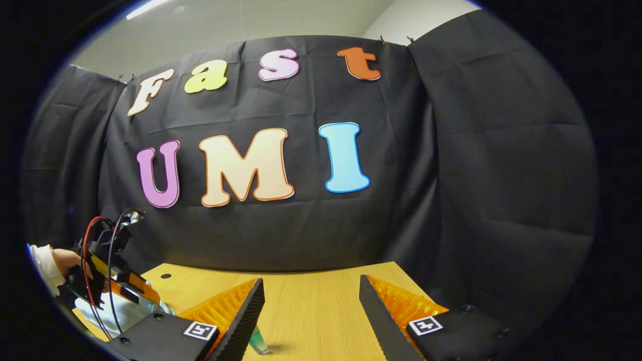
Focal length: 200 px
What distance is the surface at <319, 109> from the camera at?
77.9 centimeters or so.

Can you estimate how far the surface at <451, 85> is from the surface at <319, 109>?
About 64.3 centimeters, straight-line.

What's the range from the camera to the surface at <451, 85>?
Its depth is about 64.1 centimeters.

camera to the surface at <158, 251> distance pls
The camera is 65.6 centimeters from the surface at <158, 251>.

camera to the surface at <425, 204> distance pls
I'd estimate 76.9 centimeters.

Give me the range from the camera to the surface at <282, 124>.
Around 75.8 centimeters.

